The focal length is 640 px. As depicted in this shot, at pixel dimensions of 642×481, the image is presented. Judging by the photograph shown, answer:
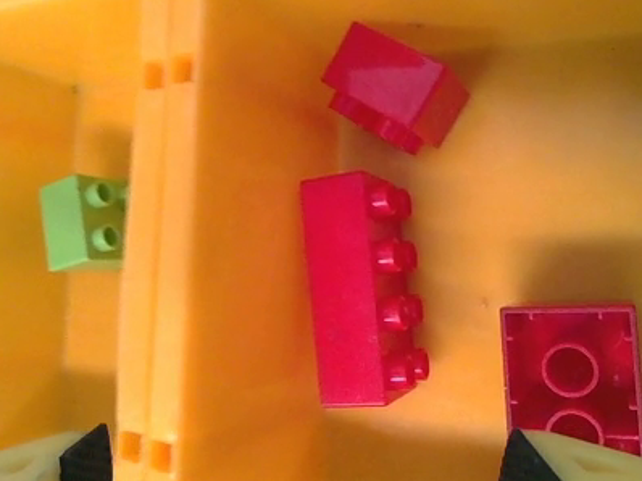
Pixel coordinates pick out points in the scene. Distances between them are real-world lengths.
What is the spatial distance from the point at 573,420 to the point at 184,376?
9.5 centimetres

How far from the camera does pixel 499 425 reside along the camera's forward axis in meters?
0.186

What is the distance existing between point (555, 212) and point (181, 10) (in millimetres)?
115

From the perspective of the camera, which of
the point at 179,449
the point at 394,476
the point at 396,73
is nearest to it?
the point at 179,449

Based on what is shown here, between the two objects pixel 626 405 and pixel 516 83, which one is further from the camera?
pixel 516 83

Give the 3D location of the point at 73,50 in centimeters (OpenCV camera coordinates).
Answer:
(-8.6, -6.6, 21.5)

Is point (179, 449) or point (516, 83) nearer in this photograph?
point (179, 449)

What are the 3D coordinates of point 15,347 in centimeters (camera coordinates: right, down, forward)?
(-12.1, 4.2, 24.7)

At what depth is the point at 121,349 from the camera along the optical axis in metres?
0.151

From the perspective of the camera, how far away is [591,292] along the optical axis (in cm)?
17.7

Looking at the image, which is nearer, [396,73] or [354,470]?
[396,73]

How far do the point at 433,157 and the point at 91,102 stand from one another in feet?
0.479

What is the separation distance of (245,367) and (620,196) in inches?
4.38

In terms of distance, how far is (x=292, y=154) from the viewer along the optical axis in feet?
0.597

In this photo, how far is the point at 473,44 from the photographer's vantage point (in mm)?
191

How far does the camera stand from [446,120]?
185mm

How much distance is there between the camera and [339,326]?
0.573ft

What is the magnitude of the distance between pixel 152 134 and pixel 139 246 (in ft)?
0.088

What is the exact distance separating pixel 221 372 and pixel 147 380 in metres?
0.019

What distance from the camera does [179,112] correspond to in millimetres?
149

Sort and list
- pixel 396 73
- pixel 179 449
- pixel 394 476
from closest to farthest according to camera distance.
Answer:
pixel 179 449
pixel 396 73
pixel 394 476

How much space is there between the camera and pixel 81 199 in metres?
0.216

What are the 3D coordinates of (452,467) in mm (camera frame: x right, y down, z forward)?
(39, 67, 192)
